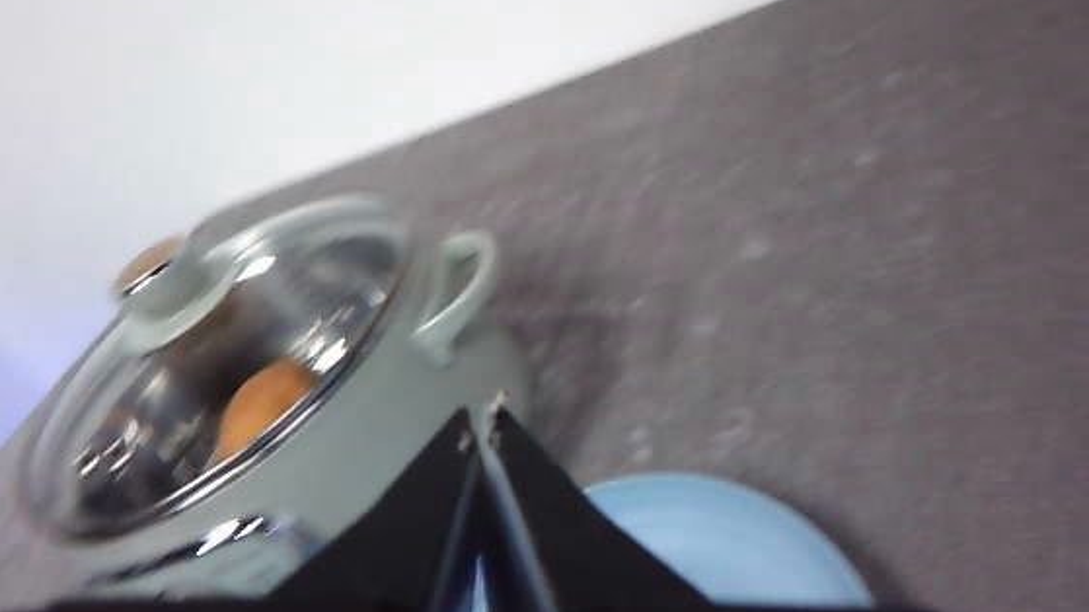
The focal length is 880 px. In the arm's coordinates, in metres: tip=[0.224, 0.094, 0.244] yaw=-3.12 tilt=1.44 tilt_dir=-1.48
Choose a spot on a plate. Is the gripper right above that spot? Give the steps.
Plate: pixel (719, 544)
Going straight down, the gripper lands: below the picture
Gap right in the picture ≈ 0.002 m
Gap up in the picture ≈ 0.156 m
Picture right, in the arm's axes = (cos(yaw), sin(yaw)) = (cos(-3.12), sin(-3.12)) = (-1.000, -0.022)
Picture up, in the arm's axes = (-sin(yaw), cos(yaw)) = (0.022, -1.000)
Move = gap right * picture right + gap up * picture up = 0.002 * (-1.000, -0.022) + 0.156 * (0.022, -1.000) = (0.001, -0.156) m
Target = tip + move = (0.224, 0.094) + (0.001, -0.156) = (0.225, -0.062) m
Distance to move = sqrt(0.001^2 + (-0.156)^2) = 0.156 m
Lined up (within 0.02 m)? 0.156 >= 0.02, so no
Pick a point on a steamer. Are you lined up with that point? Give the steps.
Steamer: pixel (359, 420)
Going straight down, the gripper lands: below the picture
Gap right in the picture ≈ -0.114 m
Gap up in the picture ≈ 0.188 m
Picture right, in the arm's axes = (cos(yaw), sin(yaw)) = (cos(-3.12), sin(-3.12)) = (-1.000, -0.022)
Picture up, in the arm's axes = (-sin(yaw), cos(yaw)) = (0.022, -1.000)
Move = gap right * picture right + gap up * picture up = -0.114 * (-1.000, -0.022) + 0.188 * (0.022, -1.000) = (0.118, -0.185) m
Target = tip + move = (0.224, 0.094) + (0.118, -0.185) = (0.342, -0.091) m
Distance to move = sqrt(0.118^2 + (-0.185)^2) = 0.219 m
Lined up (within 0.02 m)? 0.219 >= 0.02, so no
